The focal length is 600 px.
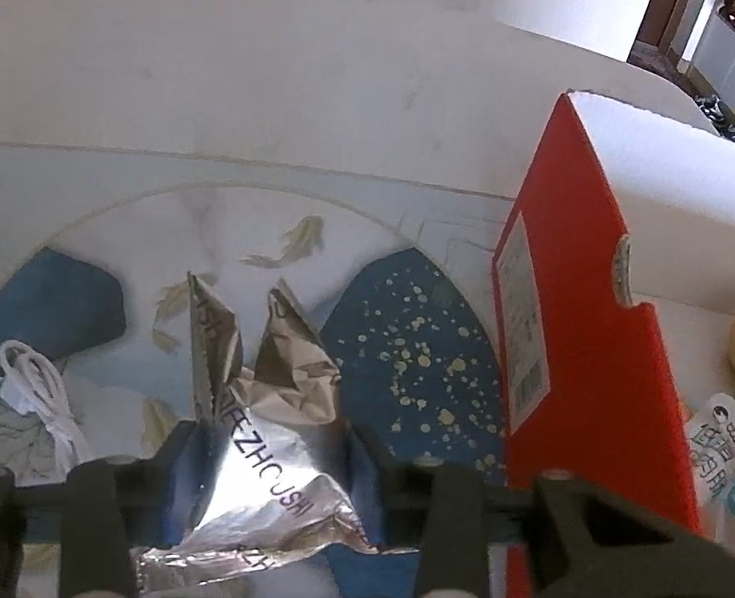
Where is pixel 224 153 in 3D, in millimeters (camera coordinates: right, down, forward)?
(-85, -88, 346)

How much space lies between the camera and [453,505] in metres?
0.082

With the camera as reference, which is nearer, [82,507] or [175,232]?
[82,507]

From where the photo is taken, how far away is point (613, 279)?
0.185 meters

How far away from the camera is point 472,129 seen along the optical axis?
41.2cm

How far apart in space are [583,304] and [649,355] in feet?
0.167

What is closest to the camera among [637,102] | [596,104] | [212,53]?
[596,104]

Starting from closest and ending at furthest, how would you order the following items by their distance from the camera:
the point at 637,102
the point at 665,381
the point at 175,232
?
the point at 665,381 < the point at 175,232 < the point at 637,102

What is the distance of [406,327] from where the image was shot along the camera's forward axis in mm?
286

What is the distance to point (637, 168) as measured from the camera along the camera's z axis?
0.269m

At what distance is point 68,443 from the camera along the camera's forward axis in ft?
0.663

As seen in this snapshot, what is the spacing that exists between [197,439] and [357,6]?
511 millimetres

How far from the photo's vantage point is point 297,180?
1.115 ft

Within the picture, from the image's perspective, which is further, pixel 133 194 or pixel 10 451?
pixel 133 194

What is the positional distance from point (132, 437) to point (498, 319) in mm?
182

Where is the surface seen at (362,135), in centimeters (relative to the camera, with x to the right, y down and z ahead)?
(-0.2, -10.6, 38.1)

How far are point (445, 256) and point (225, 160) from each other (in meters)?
0.141

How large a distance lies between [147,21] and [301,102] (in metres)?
0.181

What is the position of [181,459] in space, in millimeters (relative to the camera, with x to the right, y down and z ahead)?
(-34, 30, 104)

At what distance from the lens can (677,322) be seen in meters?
0.323

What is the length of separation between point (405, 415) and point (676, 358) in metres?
0.168

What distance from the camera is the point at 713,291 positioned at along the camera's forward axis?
326 mm

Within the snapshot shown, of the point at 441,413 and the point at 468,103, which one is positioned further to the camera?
the point at 468,103
